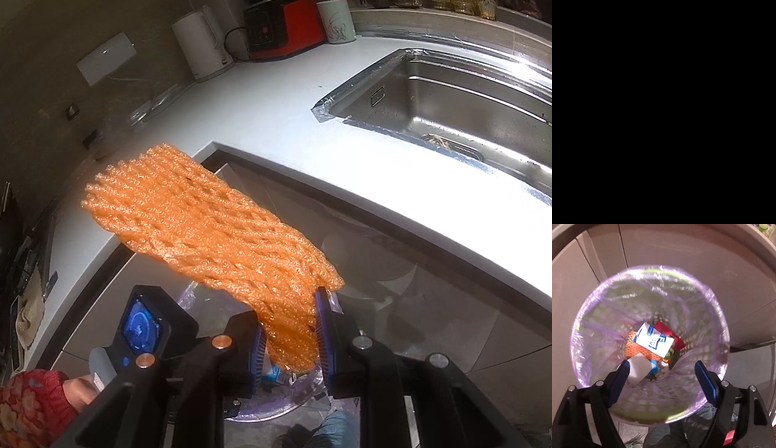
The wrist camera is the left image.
> How far would I have to move to get from the kettle at (202, 45) to the white countertop at (373, 159) in a straight line (centimetres)? Round it. Leave out the unit.
72
> Depth of the mug at (336, 20) from the viewer (centimetres)? Round it. Leave out the unit.
49
> In this picture, how far from the camera is the white countertop at (373, 159) (centimetres)? Round it. Leave out the unit.
23
